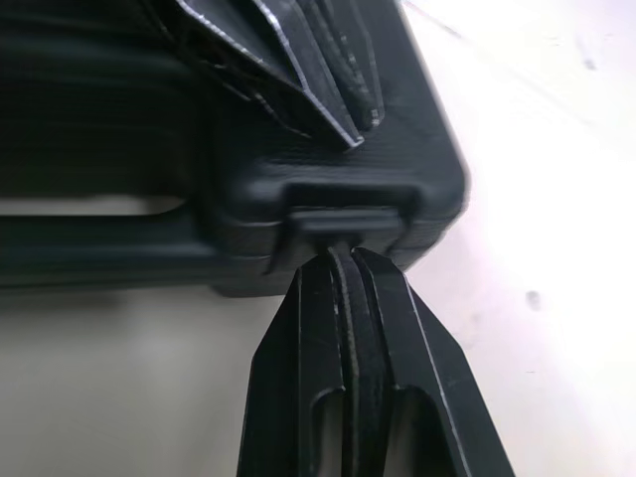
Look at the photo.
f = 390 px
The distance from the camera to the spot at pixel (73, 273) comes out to 82 mm.
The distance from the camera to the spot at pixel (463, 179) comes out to 98 mm.
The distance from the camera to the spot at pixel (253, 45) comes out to 68 mm.
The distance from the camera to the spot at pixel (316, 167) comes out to 83 mm.
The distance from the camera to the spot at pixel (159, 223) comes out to 84 mm.
